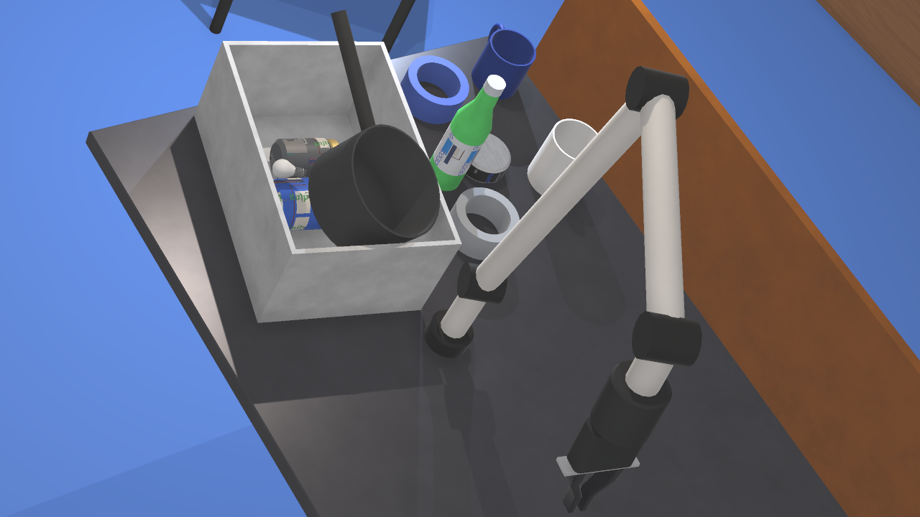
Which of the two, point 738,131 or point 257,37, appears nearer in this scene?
point 738,131

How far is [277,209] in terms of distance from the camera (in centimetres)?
233.3

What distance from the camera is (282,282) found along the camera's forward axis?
2351 millimetres

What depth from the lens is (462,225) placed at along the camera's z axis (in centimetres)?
261.2

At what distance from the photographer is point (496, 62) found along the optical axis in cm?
281.7

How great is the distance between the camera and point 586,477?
2.476 metres

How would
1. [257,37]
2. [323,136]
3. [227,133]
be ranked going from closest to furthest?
[227,133], [323,136], [257,37]

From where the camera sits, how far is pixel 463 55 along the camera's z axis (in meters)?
2.905

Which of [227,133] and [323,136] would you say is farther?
[323,136]

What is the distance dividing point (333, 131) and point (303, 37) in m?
1.399

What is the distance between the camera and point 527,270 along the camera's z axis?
2671mm

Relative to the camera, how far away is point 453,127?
2.617 metres

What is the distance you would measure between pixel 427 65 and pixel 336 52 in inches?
10.20

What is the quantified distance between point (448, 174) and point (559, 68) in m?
0.509

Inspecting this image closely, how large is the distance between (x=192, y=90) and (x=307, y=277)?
5.109 ft

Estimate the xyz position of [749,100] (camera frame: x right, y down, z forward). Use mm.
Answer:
(765, -417, 4512)

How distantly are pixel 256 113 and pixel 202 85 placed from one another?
123.2 cm

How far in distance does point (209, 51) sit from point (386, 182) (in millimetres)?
1505

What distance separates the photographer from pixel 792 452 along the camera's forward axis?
2651 mm

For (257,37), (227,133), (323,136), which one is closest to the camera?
(227,133)

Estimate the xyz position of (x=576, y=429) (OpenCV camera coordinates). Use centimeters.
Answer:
(17.2, 25.3, 252.0)

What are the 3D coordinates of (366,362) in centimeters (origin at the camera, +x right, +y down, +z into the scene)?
(-13.5, 14.9, 245.1)
